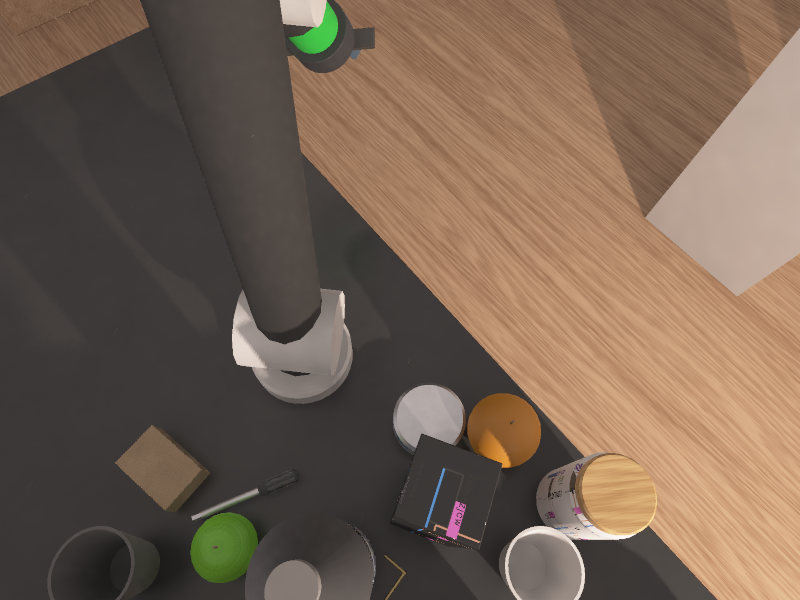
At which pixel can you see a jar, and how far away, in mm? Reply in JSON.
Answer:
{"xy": [597, 498], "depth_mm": 479}

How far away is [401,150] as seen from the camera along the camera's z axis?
5.191ft

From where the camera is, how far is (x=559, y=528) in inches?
22.14

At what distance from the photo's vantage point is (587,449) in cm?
123.7

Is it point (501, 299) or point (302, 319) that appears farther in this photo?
point (501, 299)

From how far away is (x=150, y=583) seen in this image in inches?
22.11

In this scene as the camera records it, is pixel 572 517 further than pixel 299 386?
No

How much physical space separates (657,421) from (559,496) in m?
0.876

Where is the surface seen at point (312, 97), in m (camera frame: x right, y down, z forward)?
(-0.273, -0.632, 1.657)

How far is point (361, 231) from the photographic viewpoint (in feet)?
2.481

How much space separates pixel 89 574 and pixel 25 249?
44.4 centimetres

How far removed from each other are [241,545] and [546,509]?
0.321 metres

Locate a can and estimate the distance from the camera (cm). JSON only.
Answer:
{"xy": [428, 415], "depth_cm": 61.6}

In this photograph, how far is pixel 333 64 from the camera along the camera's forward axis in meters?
0.620

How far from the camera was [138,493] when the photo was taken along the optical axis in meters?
0.604

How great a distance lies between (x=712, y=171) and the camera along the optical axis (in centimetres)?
125.0

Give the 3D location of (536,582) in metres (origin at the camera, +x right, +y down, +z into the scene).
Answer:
(0.148, 0.306, 0.576)

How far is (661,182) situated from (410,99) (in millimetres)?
796

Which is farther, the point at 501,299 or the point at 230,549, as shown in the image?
the point at 501,299
